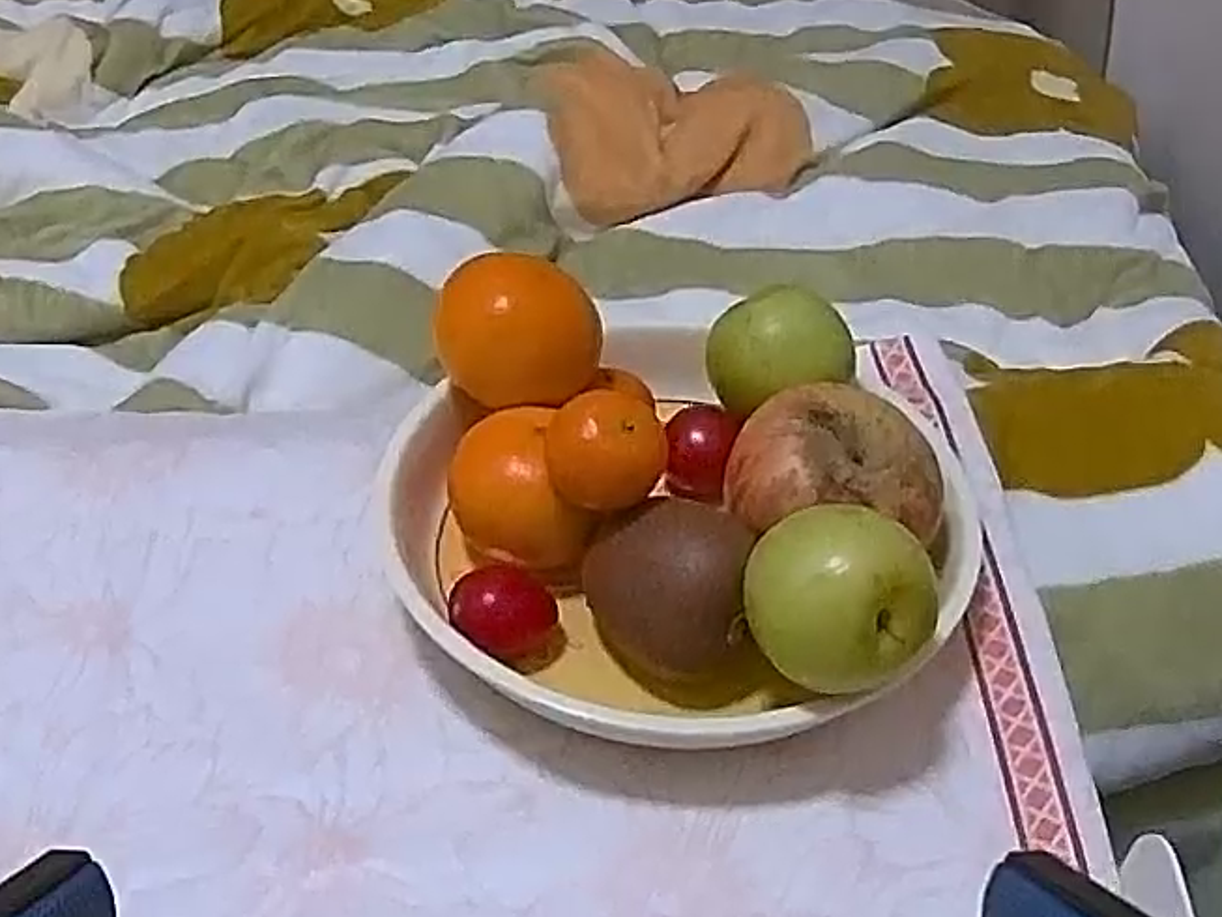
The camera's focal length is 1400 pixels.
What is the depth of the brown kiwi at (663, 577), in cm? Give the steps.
True size ~ 5.7 cm
Edge pixels: (651, 683), (673, 499)
Size in pixels = sqrt((673 - 651)**2 + (683 - 499)**2) = 185 px
Distance = focal length * true size / size in pixels = 1400 * 5.7 / 185 = 43.1 cm
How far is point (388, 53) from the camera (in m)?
1.200
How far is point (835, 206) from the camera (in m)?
1.005
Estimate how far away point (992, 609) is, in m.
0.460
